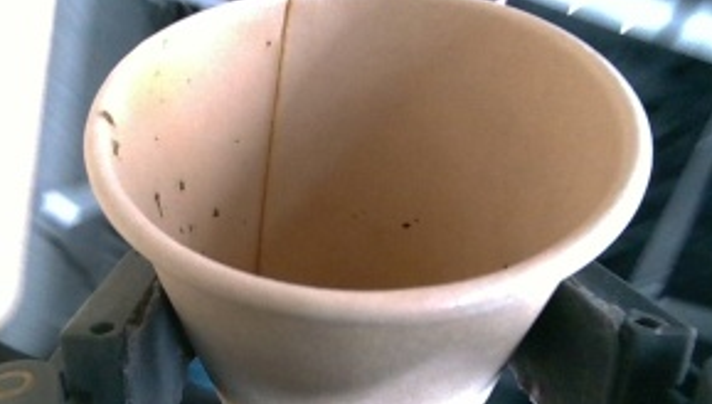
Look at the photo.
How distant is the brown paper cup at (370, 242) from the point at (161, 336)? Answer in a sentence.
The distance separating the point at (161, 336) and the brown paper cup at (370, 242) is roughly 68 millimeters.
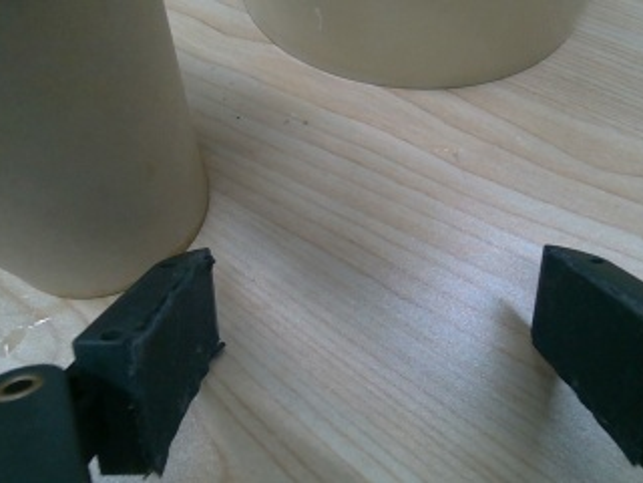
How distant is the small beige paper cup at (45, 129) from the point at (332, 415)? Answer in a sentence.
The distance separating the point at (332, 415) and the small beige paper cup at (45, 129) is roughly 75 millimeters.
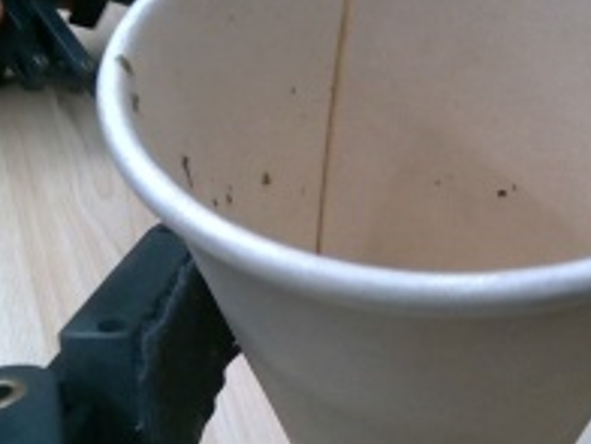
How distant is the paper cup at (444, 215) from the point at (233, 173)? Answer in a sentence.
The distance separating the point at (233, 173) and the paper cup at (444, 215) is roughly 50 millimeters.
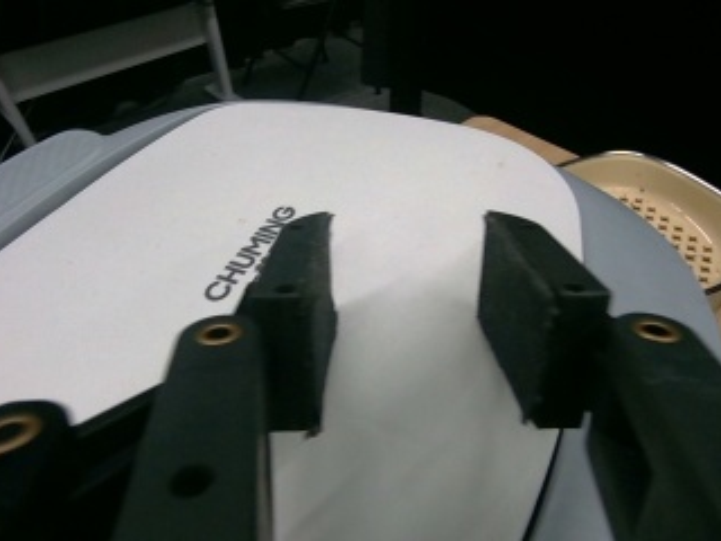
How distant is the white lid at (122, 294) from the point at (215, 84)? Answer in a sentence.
The distance separating the point at (215, 84) and the white lid at (122, 294) is roughly 2307 millimeters.
